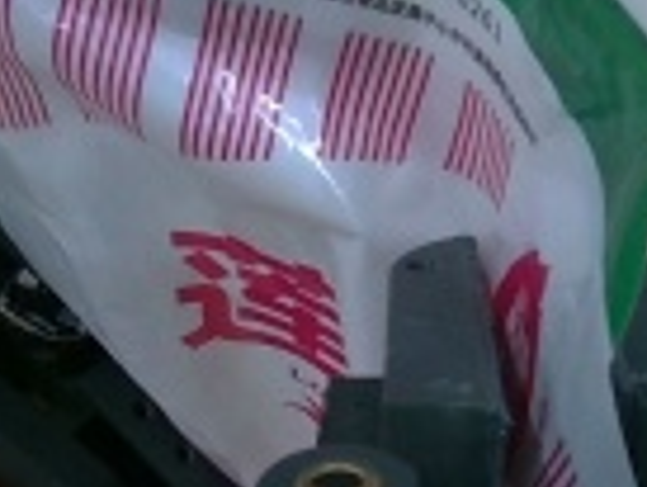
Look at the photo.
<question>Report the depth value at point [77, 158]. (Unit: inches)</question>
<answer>4.1</answer>
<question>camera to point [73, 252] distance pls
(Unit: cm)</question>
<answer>11.7</answer>
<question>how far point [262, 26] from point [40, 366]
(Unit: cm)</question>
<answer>9.3</answer>
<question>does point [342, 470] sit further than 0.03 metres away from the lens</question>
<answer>yes</answer>
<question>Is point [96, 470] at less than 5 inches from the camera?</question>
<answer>no</answer>
